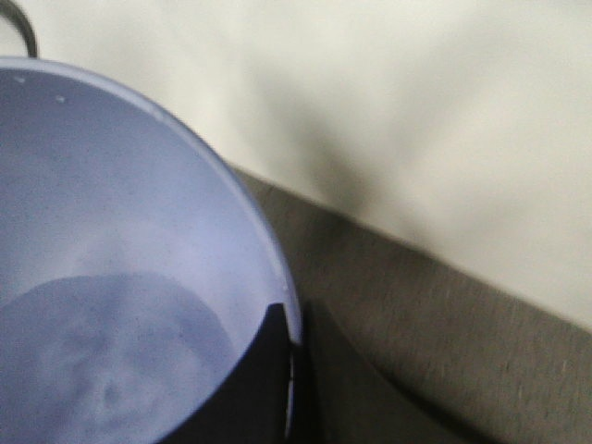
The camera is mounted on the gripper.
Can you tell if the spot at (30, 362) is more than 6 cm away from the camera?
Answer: yes
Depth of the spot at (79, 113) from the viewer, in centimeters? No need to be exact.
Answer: I'd say 12 cm.
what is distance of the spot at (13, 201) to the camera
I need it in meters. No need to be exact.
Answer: 0.14 m.
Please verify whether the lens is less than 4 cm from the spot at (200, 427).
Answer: no
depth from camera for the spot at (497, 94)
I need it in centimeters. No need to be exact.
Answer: Roughly 26 cm from the viewpoint.
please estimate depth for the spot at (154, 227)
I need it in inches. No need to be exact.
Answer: The spot at (154, 227) sits about 6 in away.
